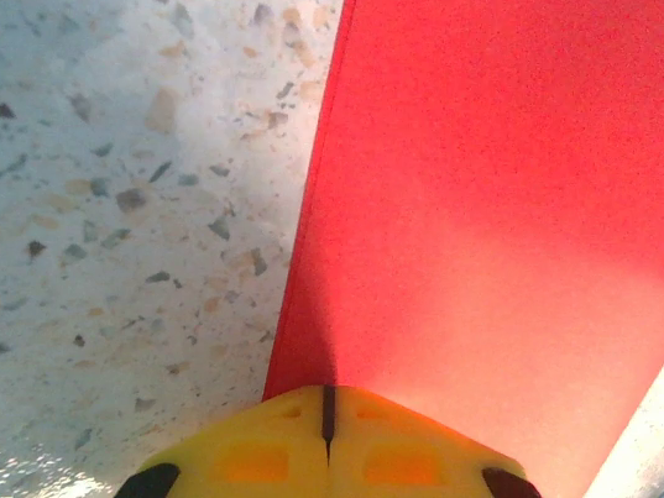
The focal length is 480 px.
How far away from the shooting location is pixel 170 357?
71 mm

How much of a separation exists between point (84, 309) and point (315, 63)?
44 millimetres

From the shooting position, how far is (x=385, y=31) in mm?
64

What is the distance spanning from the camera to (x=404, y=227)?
81mm

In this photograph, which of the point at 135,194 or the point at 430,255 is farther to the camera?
the point at 430,255

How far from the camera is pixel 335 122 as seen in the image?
6.7 cm

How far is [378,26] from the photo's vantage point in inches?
2.52

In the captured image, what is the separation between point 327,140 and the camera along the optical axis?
0.223 ft

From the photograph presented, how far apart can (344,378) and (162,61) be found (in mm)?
64

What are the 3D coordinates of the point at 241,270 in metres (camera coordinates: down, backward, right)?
(0.003, -0.071, -0.013)

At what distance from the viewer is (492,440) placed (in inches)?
5.79

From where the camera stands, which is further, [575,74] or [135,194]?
[575,74]

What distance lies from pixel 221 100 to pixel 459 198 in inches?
1.81

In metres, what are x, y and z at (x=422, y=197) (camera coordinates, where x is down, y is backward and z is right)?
(-0.009, -0.080, 0.015)

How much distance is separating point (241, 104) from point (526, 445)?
0.158 meters

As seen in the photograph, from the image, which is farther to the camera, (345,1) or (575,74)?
(575,74)

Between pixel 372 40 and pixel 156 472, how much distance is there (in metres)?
0.063

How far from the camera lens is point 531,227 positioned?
0.102 metres

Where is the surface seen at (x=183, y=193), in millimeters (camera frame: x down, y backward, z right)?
(-7, -61, -19)

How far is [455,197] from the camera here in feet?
0.277
